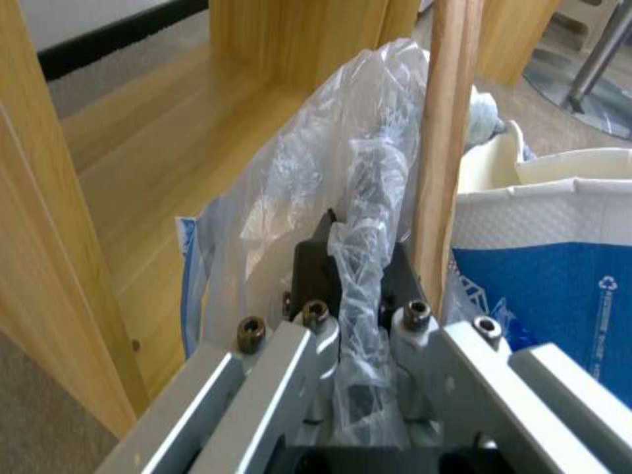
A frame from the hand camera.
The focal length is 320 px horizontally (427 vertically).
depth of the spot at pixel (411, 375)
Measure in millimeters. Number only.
94
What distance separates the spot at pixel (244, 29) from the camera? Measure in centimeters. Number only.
68.5
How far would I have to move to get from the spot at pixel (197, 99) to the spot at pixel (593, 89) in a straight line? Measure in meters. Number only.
1.562
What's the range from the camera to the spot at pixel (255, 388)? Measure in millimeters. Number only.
73
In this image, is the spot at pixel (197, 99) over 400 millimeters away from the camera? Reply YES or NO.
YES
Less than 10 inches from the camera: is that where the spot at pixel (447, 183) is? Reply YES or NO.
YES
